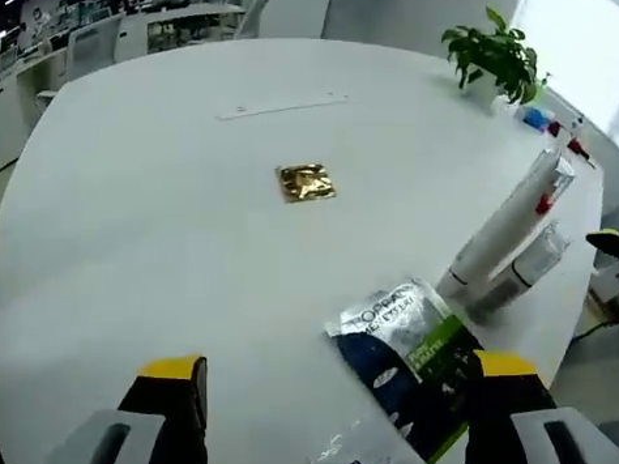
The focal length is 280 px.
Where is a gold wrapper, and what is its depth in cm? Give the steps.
Position in the image: (303, 182)
Opposite edges: (281, 185), (329, 179)
Size in pixels = √((329 - 281)² + (185 - 179)²) = 48 px
Actual size ≈ 6.1 cm
Depth = focal length · actual size / size in pixels = 280 · 6.1 / 48 = 35.6 cm
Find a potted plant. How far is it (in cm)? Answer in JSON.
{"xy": [495, 64], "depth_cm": 66.3}
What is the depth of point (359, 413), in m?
0.181
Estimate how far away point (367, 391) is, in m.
0.194
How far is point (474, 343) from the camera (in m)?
0.233
